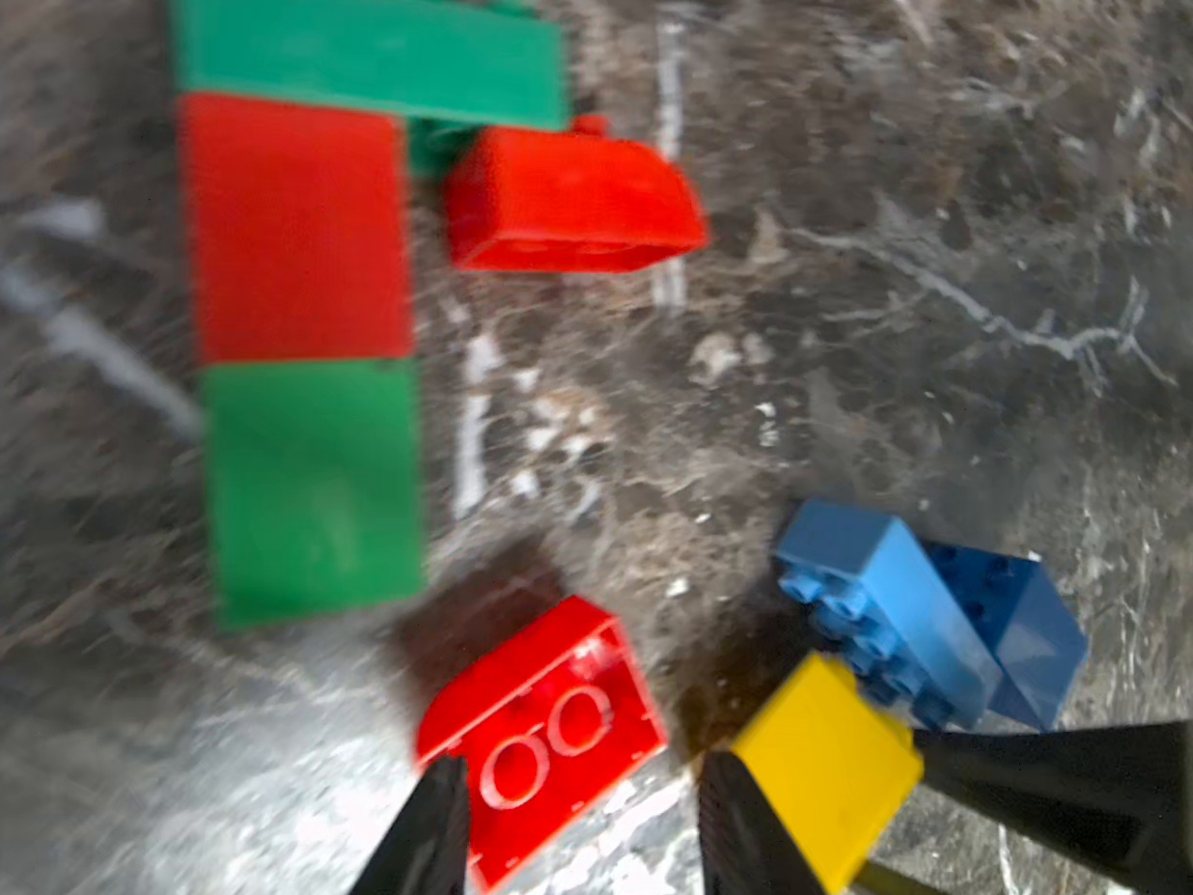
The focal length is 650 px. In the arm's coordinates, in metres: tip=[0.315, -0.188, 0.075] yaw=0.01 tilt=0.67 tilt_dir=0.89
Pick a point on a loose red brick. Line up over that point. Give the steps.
Loose red brick: pixel (546, 745)
Spot straight below the gripper: (483, 685)
Gap right in the image ≈ 0.013 m
Gap up in the image ≈ -0.013 m
Image right, in the arm's axes = (cos(yaw), sin(yaw)) = (cos(0.01), sin(0.01)) = (1.000, 0.010)
Image up, in the arm's axes = (-sin(yaw), cos(yaw)) = (-0.010, 1.000)
Move = gap right × image right + gap up × image up = 0.013 × (1.000, 0.010) + (-0.013) × (-0.010, 1.000) = (0.013, -0.013) m
Target = tip + move = (0.315, -0.188) + (0.013, -0.013) = (0.328, -0.201) m
Length of the move = √(0.013² + (-0.013)²) = 0.018 m
Lined up already (within 0.02 m)? 0.018 < 0.02, so yes
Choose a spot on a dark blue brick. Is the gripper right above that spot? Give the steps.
Dark blue brick: pixel (1014, 628)
Spot straight below the gripper: (483, 685)
Gap right in the image ≈ 0.155 m
Gap up in the image ≈ -0.006 m (as if seen from straight overhead; perspective puts the point's pixel above the landing spot)
Image right, in the arm's axes = (cos(yaw), sin(yaw)) = (cos(0.01), sin(0.01)) = (1.000, 0.010)
Image up, in the arm's axes = (-sin(yaw), cos(yaw)) = (-0.010, 1.000)
Move = gap right × image right + gap up × image up = 0.155 × (1.000, 0.010) + (-0.006) × (-0.010, 1.000) = (0.155, -0.004) m
Target = tip + move = (0.315, -0.188) + (0.155, -0.004) = (0.470, -0.192) m
Length of the move = √(0.155² + (-0.004)²) = 0.155 m
Lined up (within 0.02 m)? 0.155 ≥ 0.02, so no
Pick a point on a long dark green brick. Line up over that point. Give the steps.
Long dark green brick: pixel (366, 45)
Spot straight below the gripper: (483, 685)
Gap right in the image ≈ -0.027 m
Gap up in the image ≈ 0.108 m
Image right, in the arm's axes = (cos(yaw), sin(yaw)) = (cos(0.01), sin(0.01)) = (1.000, 0.010)
Image up, in the arm's axes = (-sin(yaw), cos(yaw)) = (-0.010, 1.000)
Move = gap right × image right + gap up × image up = -0.027 × (1.000, 0.010) + 0.108 × (-0.010, 1.000) = (-0.028, 0.108) m
Target = tip + move = (0.315, -0.188) + (-0.028, 0.108) = (0.287, -0.080) m
Length of the move = √((-0.028)² + 0.108²) = 0.112 m
Lined up already (within 0.02 m)? 0.112 ≥ 0.02, so no
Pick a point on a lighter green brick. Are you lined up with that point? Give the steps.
Lighter green brick: pixel (318, 489)
Spot straight below the gripper: (483, 685)
Gap right in the image ≈ -0.034 m
Gap up in the image ≈ 0.039 m
Image right, in the arm's axes = (cos(yaw), sin(yaw)) = (cos(0.01), sin(0.01)) = (1.000, 0.010)
Image up, in the arm's axes = (-sin(yaw), cos(yaw)) = (-0.010, 1.000)
Move = gap right × image right + gap up × image up = -0.034 × (1.000, 0.010) + 0.039 × (-0.010, 1.000) = (-0.034, 0.039) m
Target = tip + move = (0.315, -0.188) + (-0.034, 0.039) = (0.281, -0.149) m
Length of the move = √((-0.034)² + 0.039²) = 0.052 m
Lined up (within 0.02 m)? 0.052 ≥ 0.02, so no
